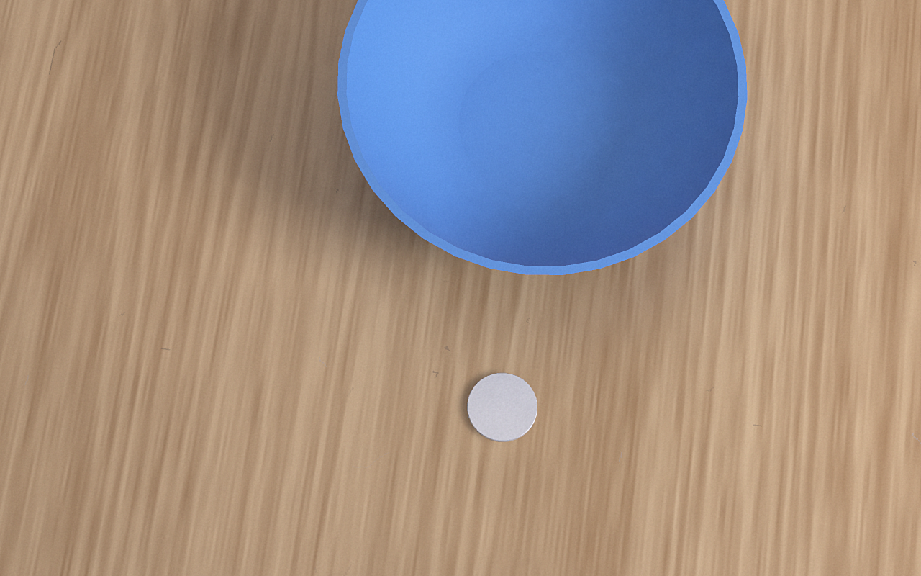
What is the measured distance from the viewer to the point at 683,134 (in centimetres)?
68.8

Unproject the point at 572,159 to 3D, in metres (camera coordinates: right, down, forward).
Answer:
(0.039, -0.045, 0.698)

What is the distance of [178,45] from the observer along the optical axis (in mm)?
715

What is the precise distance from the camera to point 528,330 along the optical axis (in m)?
0.683

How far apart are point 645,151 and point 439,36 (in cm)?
8.3

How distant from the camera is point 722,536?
0.662 meters

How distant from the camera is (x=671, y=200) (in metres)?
0.672

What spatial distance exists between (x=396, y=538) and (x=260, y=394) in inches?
2.67

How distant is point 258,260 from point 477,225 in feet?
0.253

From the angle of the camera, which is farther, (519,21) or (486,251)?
(519,21)

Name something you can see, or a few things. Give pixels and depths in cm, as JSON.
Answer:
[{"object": "bowl", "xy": [542, 122], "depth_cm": 70.2}]

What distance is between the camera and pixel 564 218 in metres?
0.691

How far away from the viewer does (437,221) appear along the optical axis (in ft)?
2.202

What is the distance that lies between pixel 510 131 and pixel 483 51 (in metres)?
0.032

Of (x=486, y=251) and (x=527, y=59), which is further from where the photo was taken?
(x=527, y=59)

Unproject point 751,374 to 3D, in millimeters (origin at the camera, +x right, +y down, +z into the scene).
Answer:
(99, 29, 679)

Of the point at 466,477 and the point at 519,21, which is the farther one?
the point at 519,21

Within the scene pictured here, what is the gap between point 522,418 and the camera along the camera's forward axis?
0.672 metres
